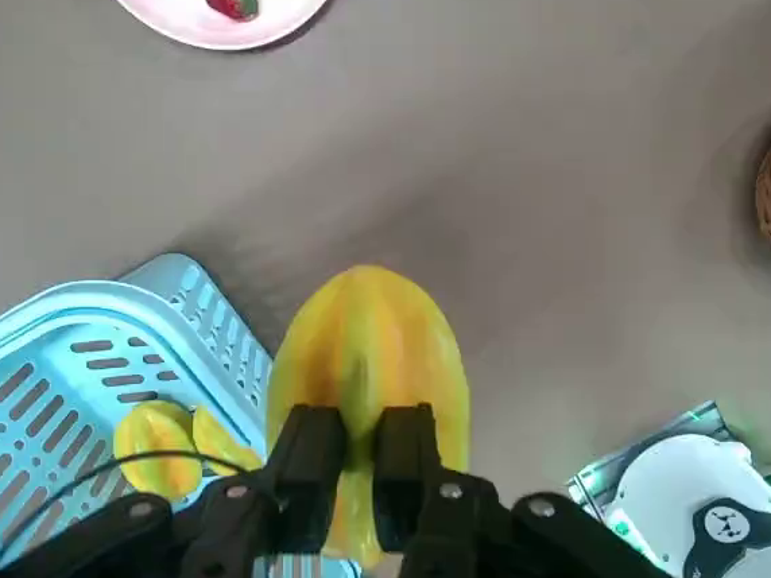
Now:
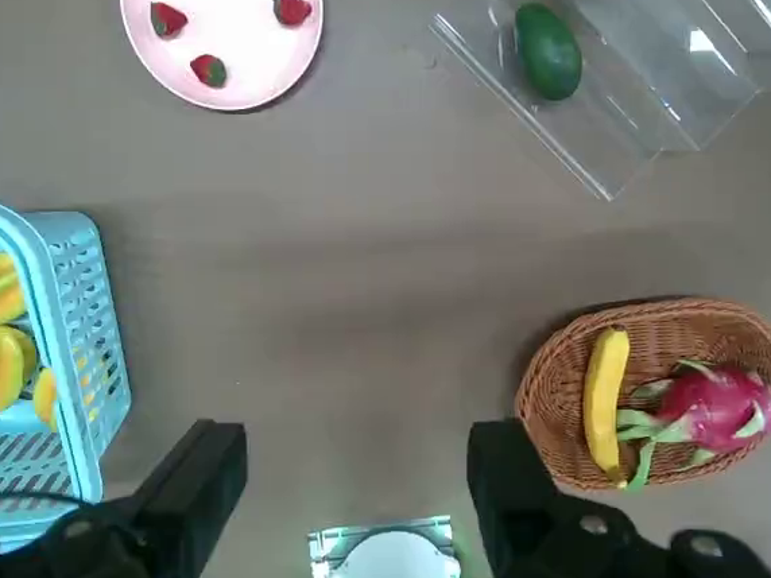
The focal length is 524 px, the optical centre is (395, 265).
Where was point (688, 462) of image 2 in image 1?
out of view
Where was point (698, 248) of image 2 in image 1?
out of view
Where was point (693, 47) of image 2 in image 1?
out of view
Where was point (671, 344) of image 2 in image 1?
out of view
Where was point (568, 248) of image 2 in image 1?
[713, 117]
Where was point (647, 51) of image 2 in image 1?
out of view
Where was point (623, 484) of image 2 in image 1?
out of view
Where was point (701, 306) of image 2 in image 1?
out of view
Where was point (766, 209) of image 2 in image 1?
out of view
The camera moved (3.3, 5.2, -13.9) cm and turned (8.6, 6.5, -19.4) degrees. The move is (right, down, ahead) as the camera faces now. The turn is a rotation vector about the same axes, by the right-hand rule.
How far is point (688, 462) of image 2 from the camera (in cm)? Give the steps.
Same point in image 1: out of view, so can't triangulate
Estimated depth ~ 66.5 cm
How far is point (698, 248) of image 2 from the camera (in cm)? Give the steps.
Same point in image 1: out of view, so can't triangulate
Estimated depth ~ 65.1 cm
